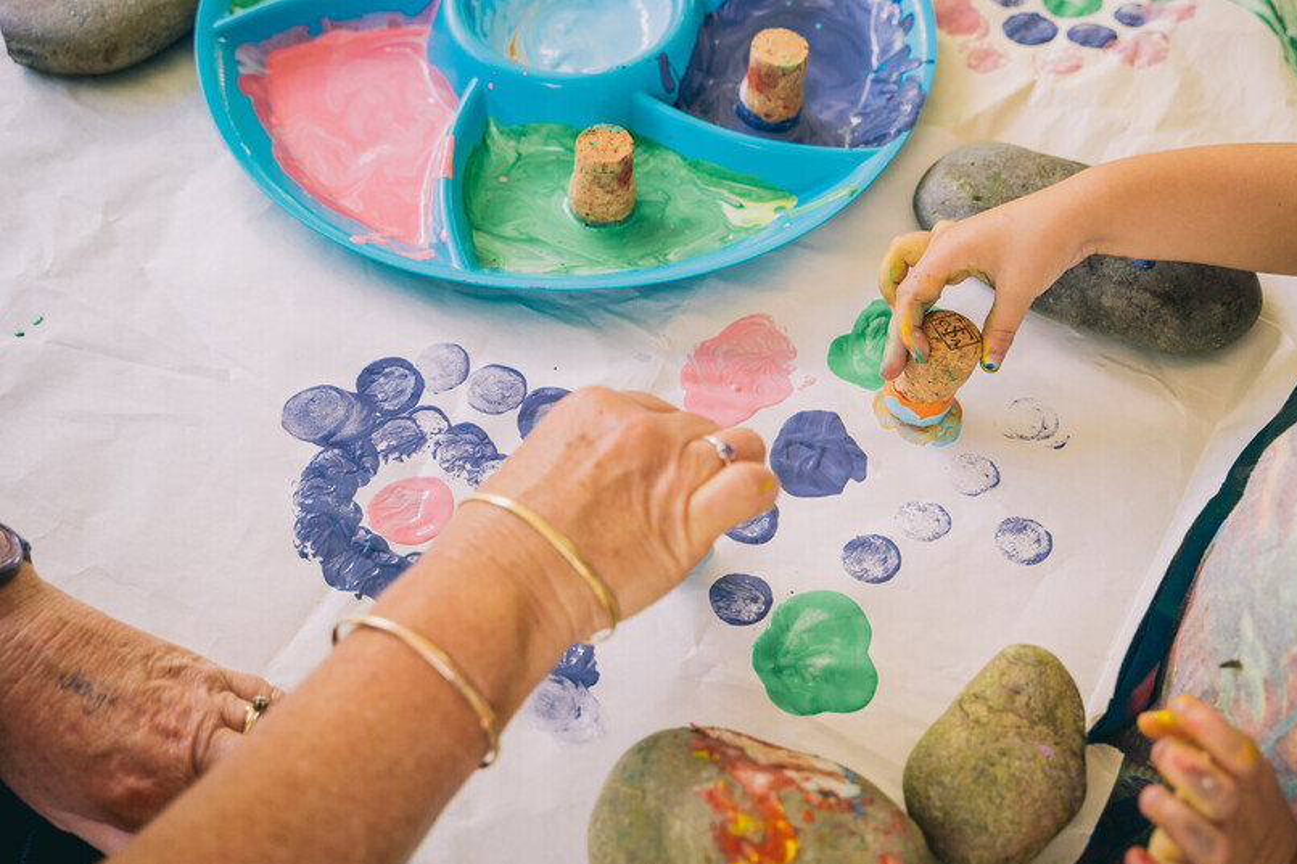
- How big is the large speckled rock at (1096, 280) along its longest side, in cm? Round it. Digits only.
= 14
- Does the width of the wine cork at (602, 176) exceed 5 cm?
= no
